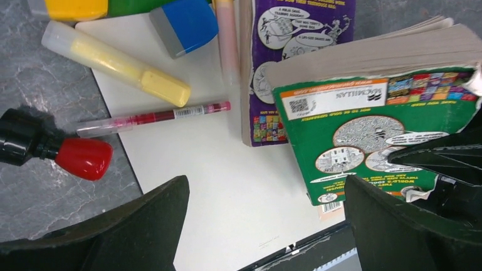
Which way, right or left, should the robot turn its wrist to bring the book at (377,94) to the middle of the picture? right
After a horizontal flip of this frame, like a selfie preview, where would the book appear: right or left? left
